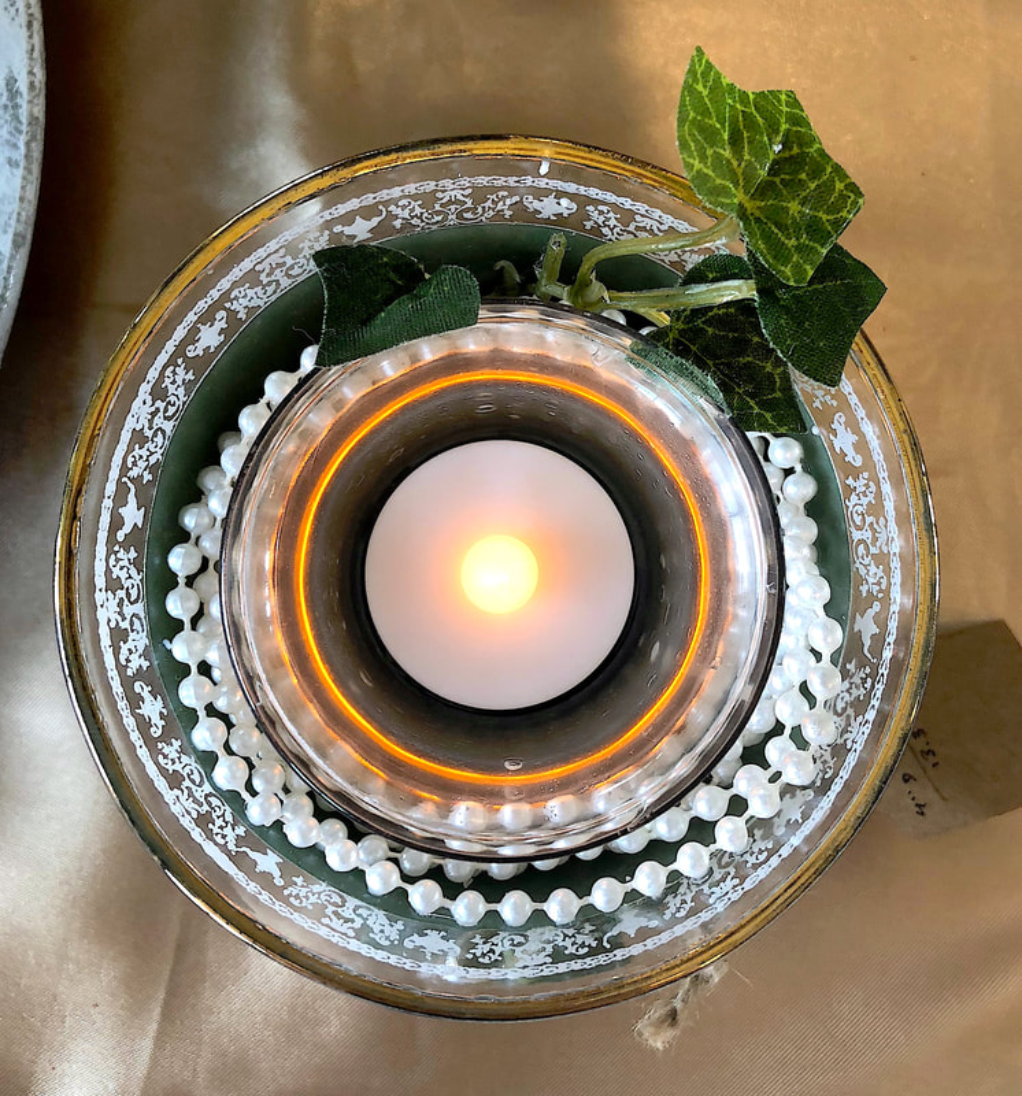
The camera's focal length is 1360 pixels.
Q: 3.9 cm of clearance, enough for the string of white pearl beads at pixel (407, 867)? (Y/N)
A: N
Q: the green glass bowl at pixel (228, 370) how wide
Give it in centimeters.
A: 12.2 cm
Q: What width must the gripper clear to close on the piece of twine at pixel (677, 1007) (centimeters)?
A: 0.6 cm
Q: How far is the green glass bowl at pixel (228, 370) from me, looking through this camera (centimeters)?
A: 19.2 cm
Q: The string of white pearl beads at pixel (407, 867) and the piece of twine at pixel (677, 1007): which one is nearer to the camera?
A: the string of white pearl beads
